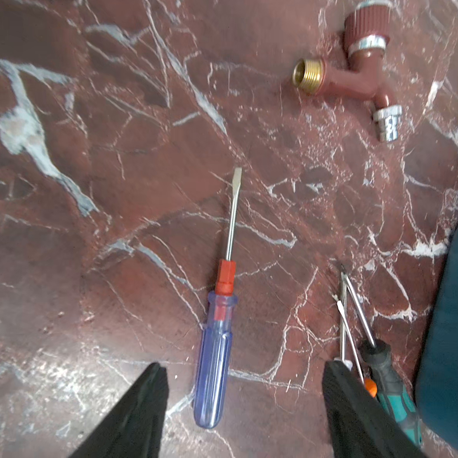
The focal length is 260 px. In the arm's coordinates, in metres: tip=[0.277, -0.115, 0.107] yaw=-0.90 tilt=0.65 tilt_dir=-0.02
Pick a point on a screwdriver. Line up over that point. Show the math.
Screwdriver: pixel (218, 335)
Where the gripper would land: (184, 303)
Offset right in the picture ≈ 0.020 m
Offset up in the picture ≈ -0.018 m
Picture right, in the arm's axes = (cos(yaw), sin(yaw)) = (cos(-0.90), sin(-0.90)) = (0.622, -0.783)
Picture up, in the arm's axes = (-sin(yaw), cos(yaw)) = (0.783, 0.622)
Move = offset right × picture right + offset up × picture up = 0.020 × (0.622, -0.783) + (-0.018) × (0.783, 0.622) = (-0.002, -0.027) m
Target = tip + move = (0.277, -0.115) + (-0.002, -0.027) = (0.275, -0.142) m
Length of the move = √((-0.002)² + (-0.027)²) = 0.027 m
Lined up already (within 0.02 m)? 0.027 ≥ 0.02, so no
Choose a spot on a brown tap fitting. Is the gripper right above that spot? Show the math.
Brown tap fitting: pixel (360, 83)
Where the gripper would land: (184, 303)
Offset right in the picture ≈ 0.144 m
Offset up in the picture ≈ 0.164 m
Picture right, in the arm's axes = (cos(yaw), sin(yaw)) = (cos(-0.90), sin(-0.90)) = (0.622, -0.783)
Picture up, in the arm's axes = (-sin(yaw), cos(yaw)) = (0.783, 0.622)
Move = offset right × picture right + offset up × picture up = 0.144 × (0.622, -0.783) + 0.164 × (0.783, 0.622) = (0.218, -0.011) m
Target = tip + move = (0.277, -0.115) + (0.218, -0.011) = (0.495, -0.126) m
Length of the move = √(0.218² + (-0.011)²) = 0.218 m
Lined up (within 0.02 m)? 0.218 ≥ 0.02, so no
